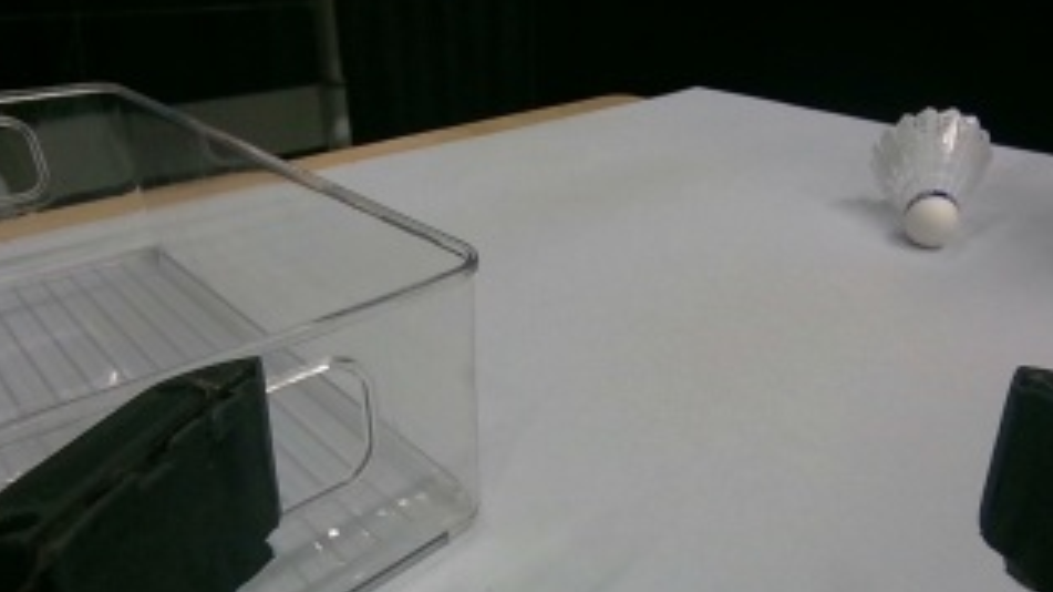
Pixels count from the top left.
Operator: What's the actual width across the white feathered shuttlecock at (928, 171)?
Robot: 5.8 centimetres
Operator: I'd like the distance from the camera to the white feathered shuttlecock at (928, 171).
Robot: 39.2 centimetres
